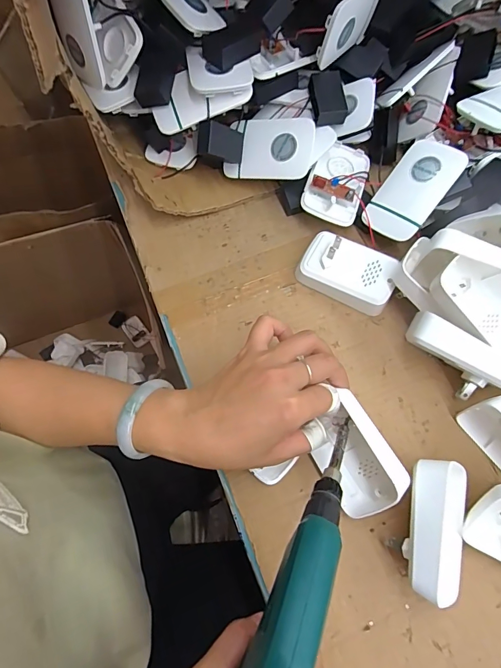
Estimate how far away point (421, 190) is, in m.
0.369
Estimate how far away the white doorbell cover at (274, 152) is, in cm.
39.2
